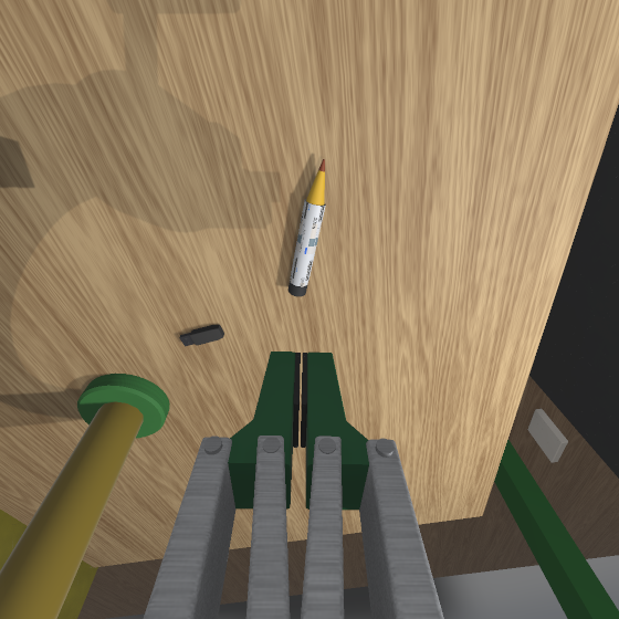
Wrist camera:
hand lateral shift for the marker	right 0.4 centimetres
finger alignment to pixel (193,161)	left 7.8 centimetres, then up 6.2 centimetres
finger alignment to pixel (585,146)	right 20.9 centimetres, then up 7.1 centimetres
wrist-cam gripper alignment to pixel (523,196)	right 17.6 centimetres, then up 3.5 centimetres
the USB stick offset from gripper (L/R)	left 9.8 centimetres
